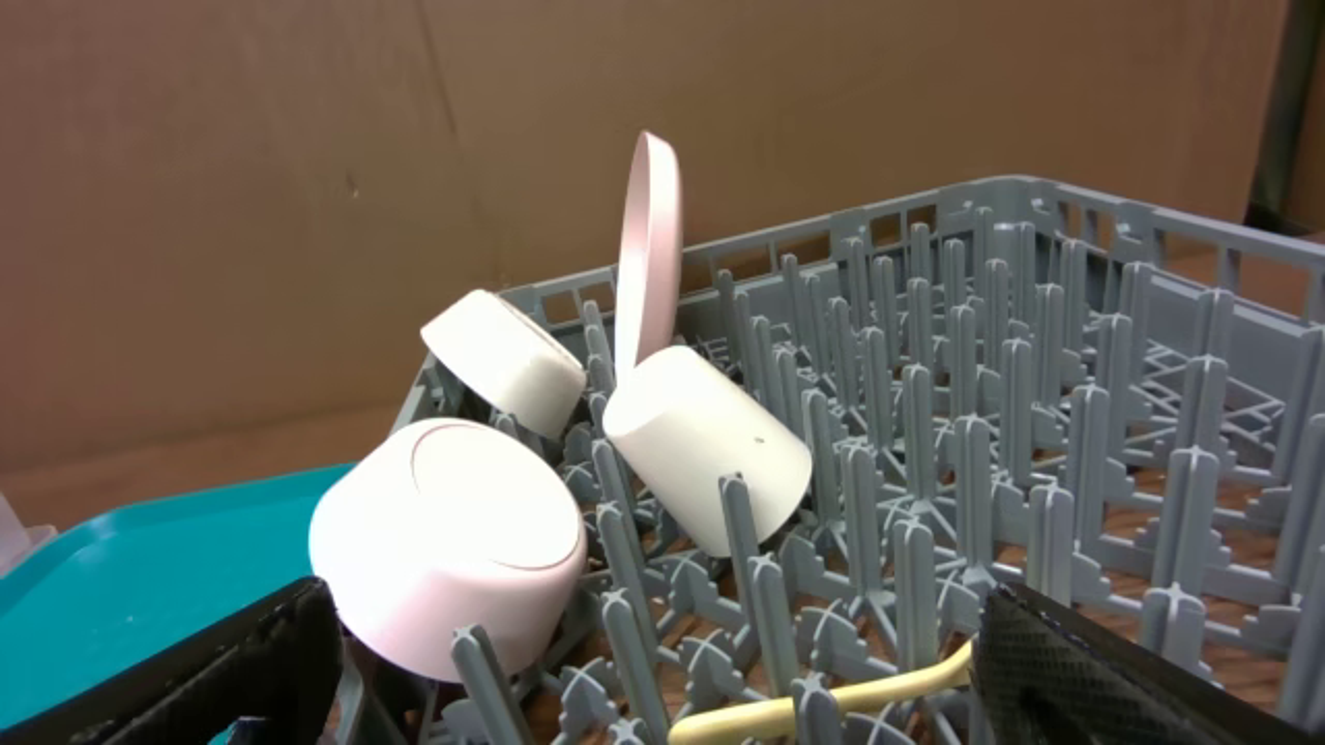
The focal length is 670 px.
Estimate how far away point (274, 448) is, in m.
0.625
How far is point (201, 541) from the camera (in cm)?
49.0
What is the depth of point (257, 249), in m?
0.594
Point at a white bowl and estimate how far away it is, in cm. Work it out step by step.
Pixel: (448, 526)
Edge pixels: (330, 489), (563, 606)
Apparent span = √((563 − 330)² + (606 − 489)²) = 261 px
Physical span ≈ 10.6 cm
Distance from the camera = focal length × physical span ÷ apparent span = 670 × 10.6 ÷ 261 = 27.2 cm
